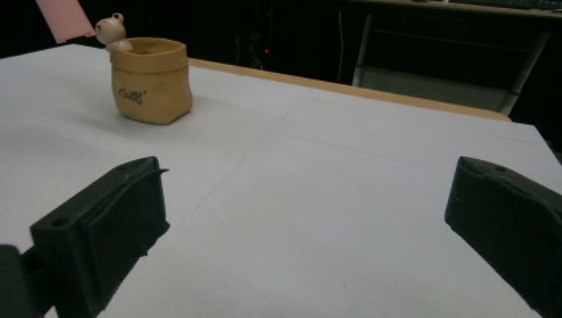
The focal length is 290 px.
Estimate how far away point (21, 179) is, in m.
0.230
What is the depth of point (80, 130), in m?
0.299
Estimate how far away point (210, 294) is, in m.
0.156
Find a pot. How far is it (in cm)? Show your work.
Location: (151, 82)
Edges: (112, 77), (186, 56)
Size in the image = √((186 − 112)² + (77 − 56)²) = 77 px
Actual size ≈ 8.0 cm
Depth = focal length × actual size ÷ size in the image = 290 × 8.0 ÷ 77 = 30.1 cm
